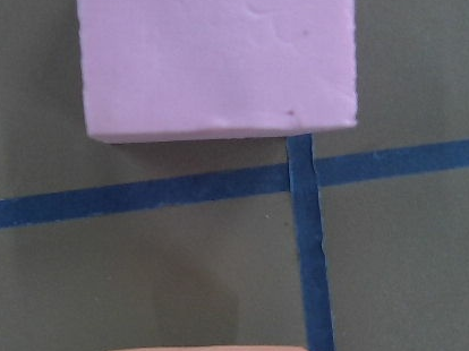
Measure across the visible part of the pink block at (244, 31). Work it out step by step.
Real size ≈ 6.2 cm
Edge pixels: (79, 36), (355, 29)
Size in the image = √((355 - 79)² + (36 - 29)²) = 276 px
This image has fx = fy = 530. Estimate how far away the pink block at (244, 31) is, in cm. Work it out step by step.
Distance from the camera = focal length × real size / size in the image = 530 × 6.2 / 276 = 11.9 cm
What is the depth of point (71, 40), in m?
0.173
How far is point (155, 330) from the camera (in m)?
0.183
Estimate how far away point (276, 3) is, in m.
0.118
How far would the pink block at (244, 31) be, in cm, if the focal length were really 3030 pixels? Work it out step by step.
Distance from the camera = focal length × real size / size in the image = 3030 × 6.2 / 276 = 68.1 cm
